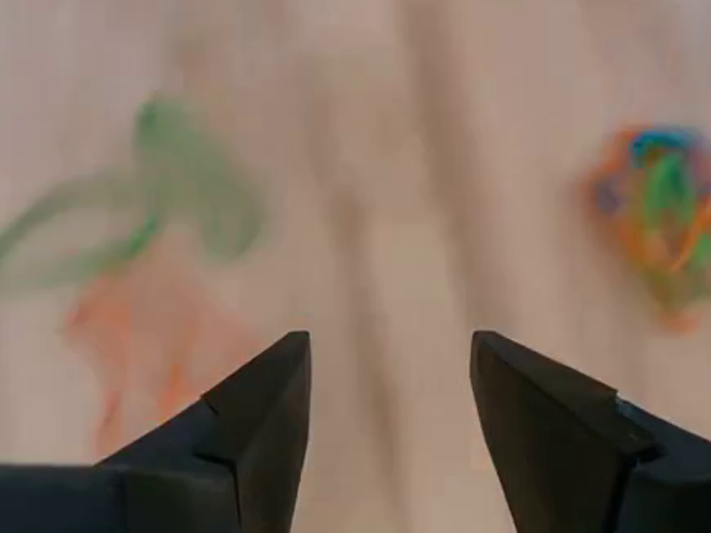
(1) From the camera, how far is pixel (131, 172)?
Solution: 22.2 cm
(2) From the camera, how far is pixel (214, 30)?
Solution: 23.8 cm
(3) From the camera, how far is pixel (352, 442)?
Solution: 21.4 cm
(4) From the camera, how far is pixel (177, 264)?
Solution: 21.8 cm
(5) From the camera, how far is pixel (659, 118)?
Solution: 25.7 cm
